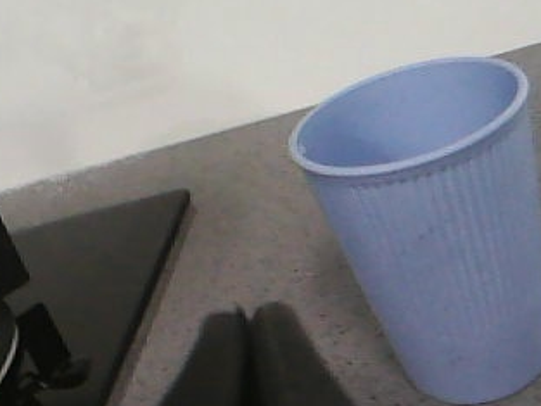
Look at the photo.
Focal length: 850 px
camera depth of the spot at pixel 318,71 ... 598 mm
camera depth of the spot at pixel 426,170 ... 255 mm
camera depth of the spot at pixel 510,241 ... 277 mm
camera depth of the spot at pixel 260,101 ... 613 mm
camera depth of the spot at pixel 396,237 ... 272 mm
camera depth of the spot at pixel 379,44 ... 584 mm
